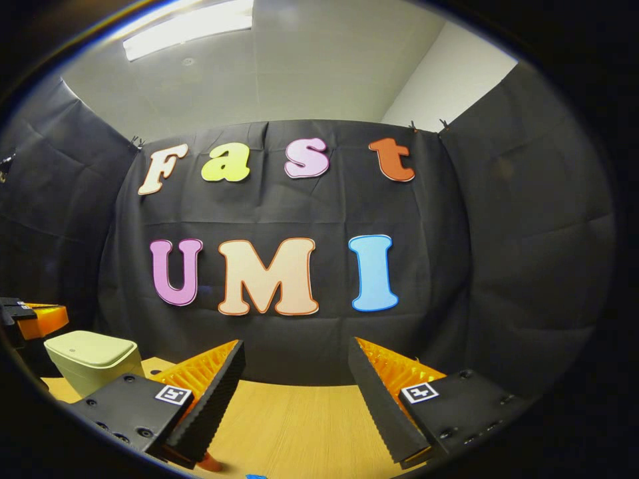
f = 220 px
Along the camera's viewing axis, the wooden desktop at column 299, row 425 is 37.3 cm out.
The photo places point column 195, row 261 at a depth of 73.0 cm.
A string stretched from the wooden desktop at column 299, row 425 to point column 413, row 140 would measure 137.6 cm.
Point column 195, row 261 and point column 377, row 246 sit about 67.0 cm from each other.
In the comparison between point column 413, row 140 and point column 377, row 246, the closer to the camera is point column 377, row 246.
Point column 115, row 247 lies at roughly 76.7 cm from the camera.
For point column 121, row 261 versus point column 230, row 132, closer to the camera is point column 121, row 261.
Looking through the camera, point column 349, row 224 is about 76.9 cm away.
